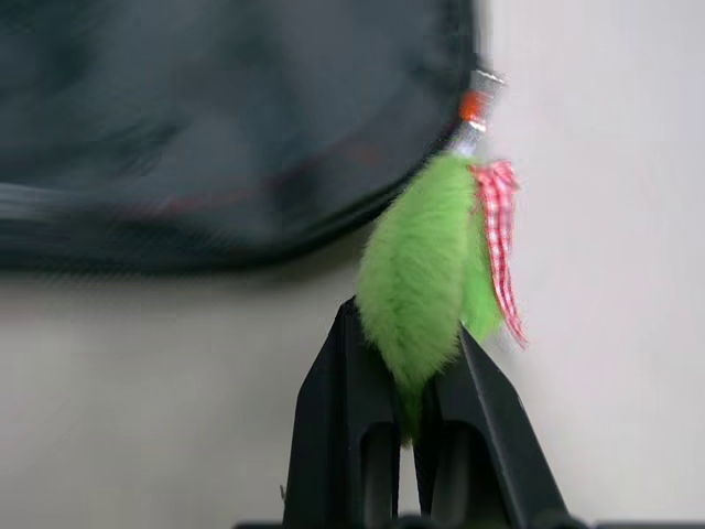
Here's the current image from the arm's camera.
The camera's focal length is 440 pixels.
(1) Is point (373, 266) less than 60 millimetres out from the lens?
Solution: Nope.
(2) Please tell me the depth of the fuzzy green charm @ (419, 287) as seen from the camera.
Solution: ~67 millimetres.
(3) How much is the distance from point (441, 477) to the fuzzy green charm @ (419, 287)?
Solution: ~29 millimetres.
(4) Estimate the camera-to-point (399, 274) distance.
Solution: ~68 millimetres.
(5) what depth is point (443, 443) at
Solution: ~61 millimetres.
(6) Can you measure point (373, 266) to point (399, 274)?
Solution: ~6 millimetres.
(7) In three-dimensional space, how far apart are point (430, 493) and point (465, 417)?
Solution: ~17 millimetres.
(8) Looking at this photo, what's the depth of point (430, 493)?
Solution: ~67 millimetres.
